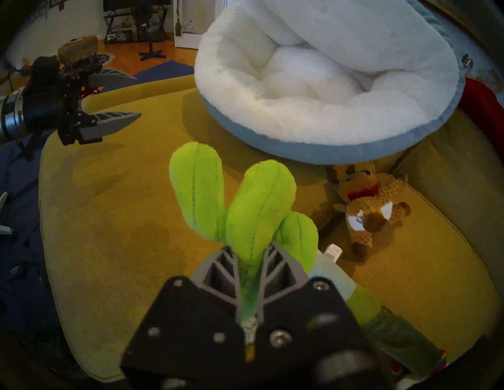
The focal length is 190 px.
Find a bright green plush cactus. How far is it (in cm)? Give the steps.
Location: (239, 207)
Edges: (205, 238), (295, 185)
Span in pixels = sqrt((295 - 205)^2 + (238 - 185)^2) = 104 px
Real span: about 6.2 cm
Distance from the camera = focal length * real span / span in pixels = 190 * 6.2 / 104 = 11.3 cm
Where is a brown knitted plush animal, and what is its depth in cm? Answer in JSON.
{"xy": [368, 207], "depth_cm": 25.6}
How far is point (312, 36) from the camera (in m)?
0.303
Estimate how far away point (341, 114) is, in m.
0.246
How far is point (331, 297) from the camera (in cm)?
6.4
